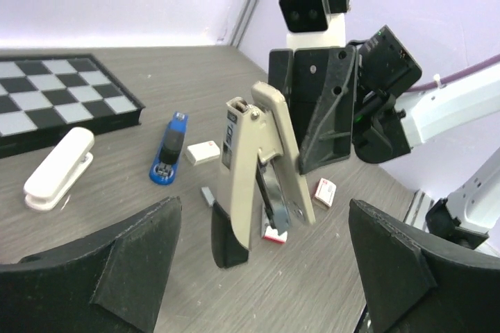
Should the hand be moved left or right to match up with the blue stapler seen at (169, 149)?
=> left
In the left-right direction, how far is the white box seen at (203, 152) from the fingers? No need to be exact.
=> 110 mm left
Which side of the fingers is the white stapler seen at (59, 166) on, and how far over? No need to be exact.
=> 238 mm left
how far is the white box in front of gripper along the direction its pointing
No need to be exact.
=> approx. 265 mm
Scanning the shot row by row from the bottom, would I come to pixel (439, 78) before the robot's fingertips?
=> no
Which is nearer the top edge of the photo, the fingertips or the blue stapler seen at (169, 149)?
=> the blue stapler seen at (169, 149)
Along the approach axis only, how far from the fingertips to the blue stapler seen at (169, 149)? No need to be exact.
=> approx. 205 mm
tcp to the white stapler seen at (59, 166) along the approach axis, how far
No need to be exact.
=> approx. 138 mm
